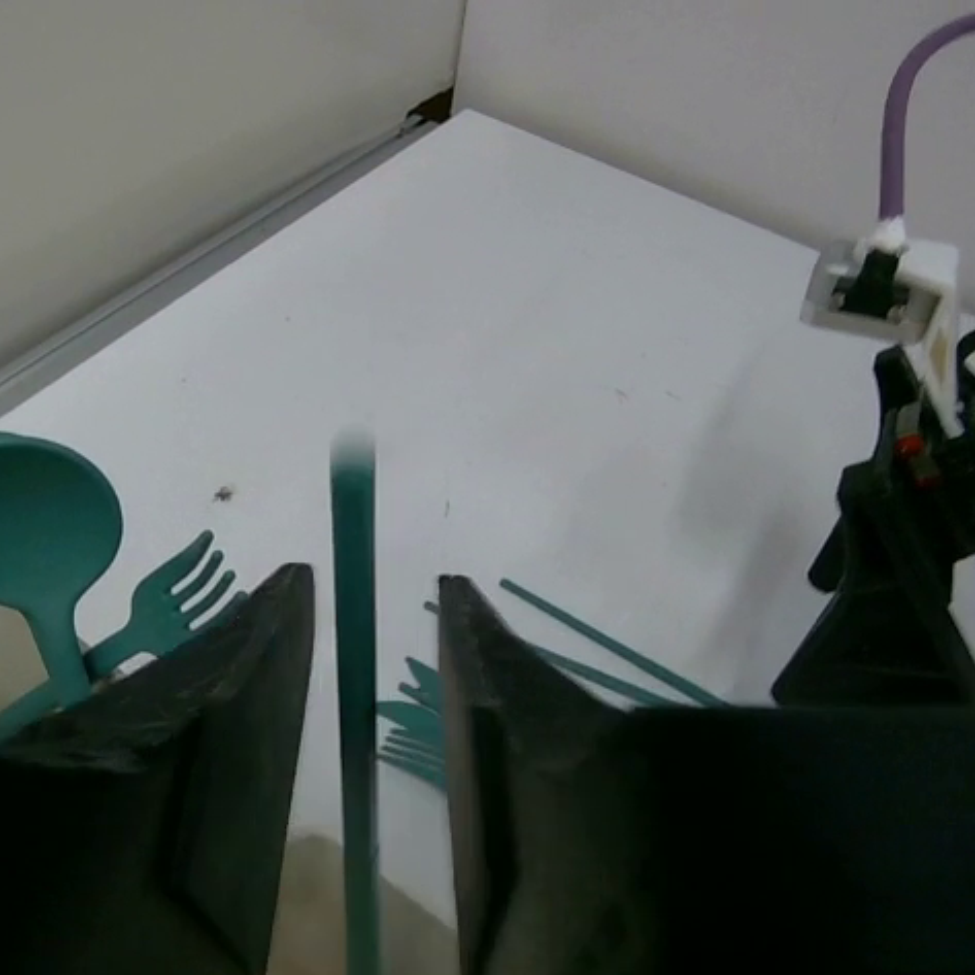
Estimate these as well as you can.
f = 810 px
what's the side-to-side gap from the fingers to the utensil seen at (17,516)

7.9 cm left.

What's the remaining forward stroke to the utensil seen at (17,516)?

2.8 cm.

